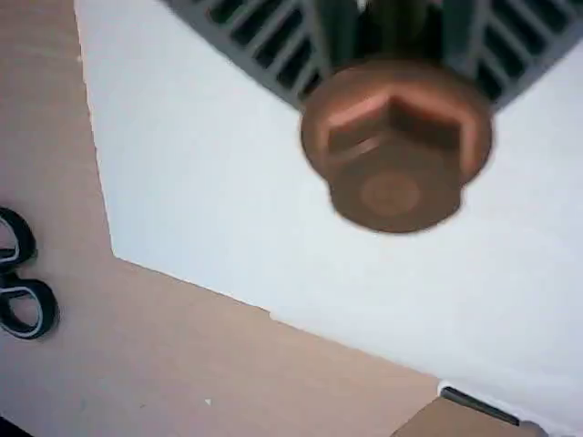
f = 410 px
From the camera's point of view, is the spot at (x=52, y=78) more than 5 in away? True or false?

True

